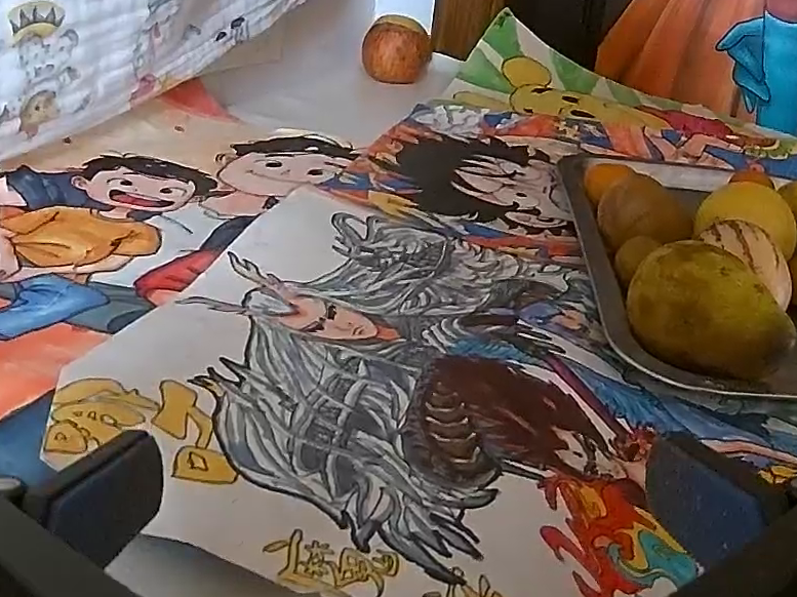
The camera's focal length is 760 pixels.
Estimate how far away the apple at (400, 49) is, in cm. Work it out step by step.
True span ≈ 6.7 cm
Edges: (362, 49), (431, 49)
Span in the image = 431 - 362 = 69 px
Depth = focal length * true span / span in the image = 760 * 6.7 / 69 = 73.8 cm
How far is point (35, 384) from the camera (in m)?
0.22
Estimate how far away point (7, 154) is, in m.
0.34
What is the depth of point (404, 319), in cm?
30.2
